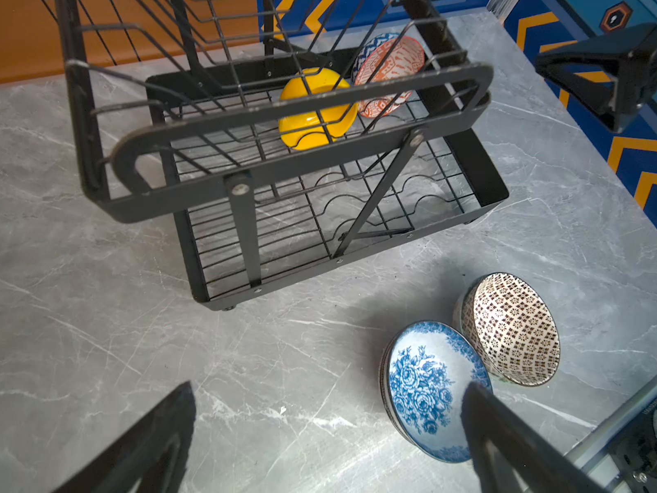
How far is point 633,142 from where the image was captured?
0.54 meters

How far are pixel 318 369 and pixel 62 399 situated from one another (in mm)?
263

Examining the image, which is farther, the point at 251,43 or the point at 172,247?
the point at 251,43

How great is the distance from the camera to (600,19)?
52.0 centimetres

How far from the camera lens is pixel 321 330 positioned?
0.35m

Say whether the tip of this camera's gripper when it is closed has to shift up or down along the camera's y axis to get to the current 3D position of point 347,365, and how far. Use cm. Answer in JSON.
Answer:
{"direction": "down", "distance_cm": 8.7}

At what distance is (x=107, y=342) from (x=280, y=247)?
212 mm

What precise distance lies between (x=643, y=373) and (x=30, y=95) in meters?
0.95

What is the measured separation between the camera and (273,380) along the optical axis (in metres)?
0.32

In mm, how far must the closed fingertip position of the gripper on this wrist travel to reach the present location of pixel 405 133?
129

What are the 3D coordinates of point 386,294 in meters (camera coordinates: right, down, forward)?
(0.079, 0.061, 0.375)

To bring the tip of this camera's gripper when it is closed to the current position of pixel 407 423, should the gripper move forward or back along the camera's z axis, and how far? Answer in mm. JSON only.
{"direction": "forward", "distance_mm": 189}

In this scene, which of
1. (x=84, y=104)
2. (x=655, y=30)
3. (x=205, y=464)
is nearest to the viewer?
(x=84, y=104)

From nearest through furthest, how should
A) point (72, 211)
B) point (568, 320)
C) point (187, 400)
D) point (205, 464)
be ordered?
1. point (187, 400)
2. point (205, 464)
3. point (72, 211)
4. point (568, 320)

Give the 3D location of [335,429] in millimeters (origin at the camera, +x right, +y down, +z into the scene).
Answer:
(8, 194, 316)

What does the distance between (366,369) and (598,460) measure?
32.1 cm

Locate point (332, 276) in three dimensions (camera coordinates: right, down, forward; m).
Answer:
(0.005, 0.037, 0.371)

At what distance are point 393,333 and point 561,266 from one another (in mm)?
307

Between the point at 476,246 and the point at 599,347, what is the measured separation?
0.22 m

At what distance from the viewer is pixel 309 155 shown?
13.5cm

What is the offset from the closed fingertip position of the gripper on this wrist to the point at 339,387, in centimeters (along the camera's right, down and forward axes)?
(1.3, 10.7, 23.6)

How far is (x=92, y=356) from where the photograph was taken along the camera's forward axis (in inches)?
11.86

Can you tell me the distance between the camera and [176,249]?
0.35 m

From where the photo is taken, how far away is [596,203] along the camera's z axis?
1.607 feet

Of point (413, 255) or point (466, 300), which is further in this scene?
point (413, 255)

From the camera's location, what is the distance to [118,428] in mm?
287
